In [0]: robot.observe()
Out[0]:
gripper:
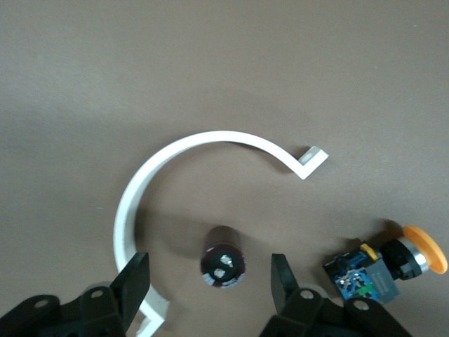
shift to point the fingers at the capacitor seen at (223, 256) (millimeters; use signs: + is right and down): (8, -8)
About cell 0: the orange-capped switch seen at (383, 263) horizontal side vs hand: right
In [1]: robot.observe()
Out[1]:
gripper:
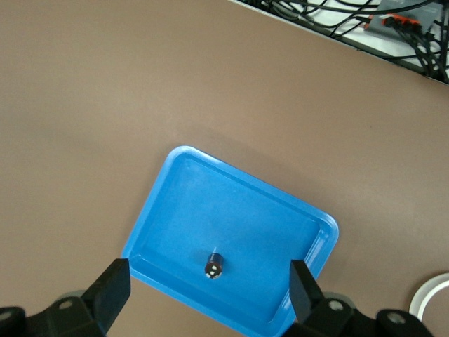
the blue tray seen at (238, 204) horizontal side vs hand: right
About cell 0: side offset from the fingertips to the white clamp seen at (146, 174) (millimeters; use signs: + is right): -46
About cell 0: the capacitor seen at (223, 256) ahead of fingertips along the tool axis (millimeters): 7
